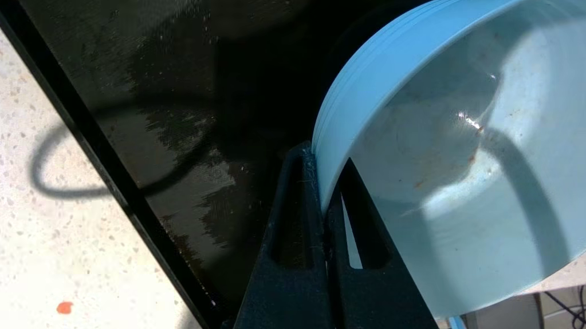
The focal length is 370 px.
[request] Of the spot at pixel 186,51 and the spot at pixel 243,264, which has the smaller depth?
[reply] The spot at pixel 186,51.
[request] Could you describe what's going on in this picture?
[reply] Black gripper jaws are at the rim of a light blue bowl, above a dark, shiny surface with smudgy marks. Around it is a pale speckled surface with a small orange-red spot, and a looped shadow falls across the left side. Bright light makes strong shadows and a glint inside the bowl.
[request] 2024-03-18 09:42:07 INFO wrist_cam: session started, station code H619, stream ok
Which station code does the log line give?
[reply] The log line gives the station code H619.
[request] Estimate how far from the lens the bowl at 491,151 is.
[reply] ~0.165 metres.
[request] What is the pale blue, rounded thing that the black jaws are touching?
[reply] It looks like a bowl with a few brownish marks inside.
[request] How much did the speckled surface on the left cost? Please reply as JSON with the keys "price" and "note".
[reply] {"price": null, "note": "The photo can't show what the surface cost, so I can't tell."}
